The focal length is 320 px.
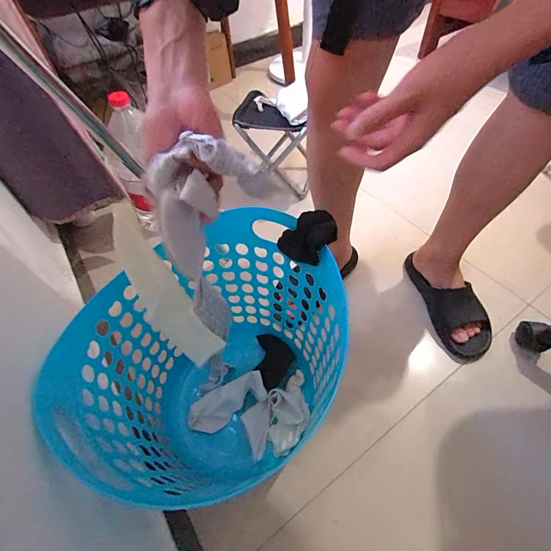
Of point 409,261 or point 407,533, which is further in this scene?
point 409,261

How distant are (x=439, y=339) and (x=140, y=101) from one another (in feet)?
3.99

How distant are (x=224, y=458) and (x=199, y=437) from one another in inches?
2.30

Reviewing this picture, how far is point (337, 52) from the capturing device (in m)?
0.40

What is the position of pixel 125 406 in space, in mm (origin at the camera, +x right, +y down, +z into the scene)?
(-222, 193, 475)

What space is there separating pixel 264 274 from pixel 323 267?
15.4cm

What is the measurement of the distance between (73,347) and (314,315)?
1.116ft

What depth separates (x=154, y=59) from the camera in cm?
29.7

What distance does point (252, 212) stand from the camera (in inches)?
18.54

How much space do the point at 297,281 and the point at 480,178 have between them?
36.1 cm

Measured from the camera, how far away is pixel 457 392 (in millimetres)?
624

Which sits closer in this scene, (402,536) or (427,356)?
(402,536)

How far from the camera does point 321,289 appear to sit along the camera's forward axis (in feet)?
1.52

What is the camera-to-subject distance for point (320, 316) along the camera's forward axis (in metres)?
0.50

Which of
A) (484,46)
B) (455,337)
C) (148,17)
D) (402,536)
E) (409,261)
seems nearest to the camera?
(484,46)

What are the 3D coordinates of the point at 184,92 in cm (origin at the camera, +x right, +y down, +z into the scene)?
(-8.6, -17.3, 30.3)

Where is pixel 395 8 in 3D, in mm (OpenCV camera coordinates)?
(139, -311, 374)

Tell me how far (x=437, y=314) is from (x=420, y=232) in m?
0.22

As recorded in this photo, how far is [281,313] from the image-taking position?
0.62m

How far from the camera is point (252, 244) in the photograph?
518mm

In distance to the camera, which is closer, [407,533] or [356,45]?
[356,45]

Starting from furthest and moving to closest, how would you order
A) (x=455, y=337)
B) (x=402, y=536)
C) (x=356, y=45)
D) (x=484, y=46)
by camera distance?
(x=455, y=337) → (x=402, y=536) → (x=356, y=45) → (x=484, y=46)

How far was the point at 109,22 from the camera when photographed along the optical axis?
109.7 centimetres
